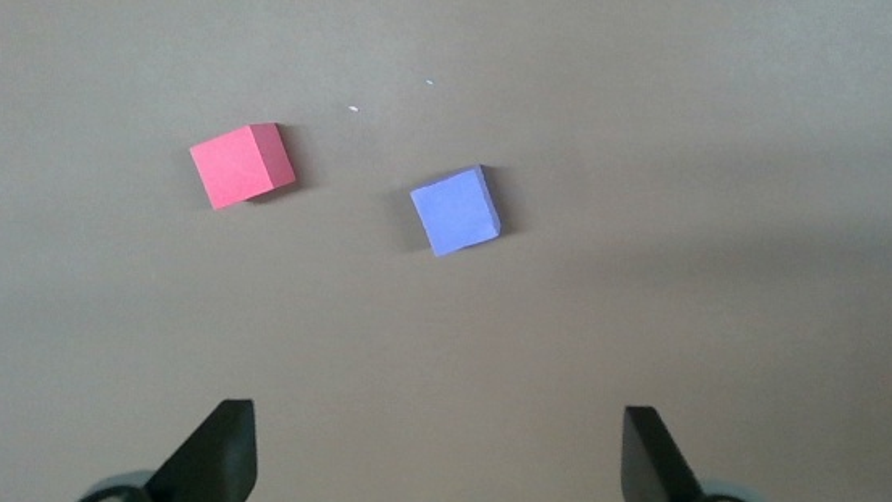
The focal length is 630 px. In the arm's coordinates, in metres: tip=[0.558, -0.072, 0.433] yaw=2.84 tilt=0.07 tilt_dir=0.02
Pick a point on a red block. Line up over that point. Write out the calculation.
Red block: at (242, 163)
Going straight down, the gripper lands at: (495, 224)
Offset right in the picture ≈ -0.222 m
Offset up in the picture ≈ 0.056 m
Picture right, in the arm's axes = (cos(yaw), sin(yaw)) = (cos(2.84), sin(2.84)) = (-0.955, 0.297)
Picture up, in the arm's axes = (-sin(yaw), cos(yaw)) = (-0.297, -0.955)
Move = offset right · picture right + offset up · picture up = -0.222 · (-0.955, 0.297) + 0.056 · (-0.297, -0.955) = (0.195, -0.119) m
Goal = tip + move = (0.558, -0.072) + (0.195, -0.119) = (0.753, -0.191) m
Length of the move = √(0.195² + (-0.119)²) = 0.228 m
Lined up before moving (within 0.02 m)? 0.228 ≥ 0.02, so no
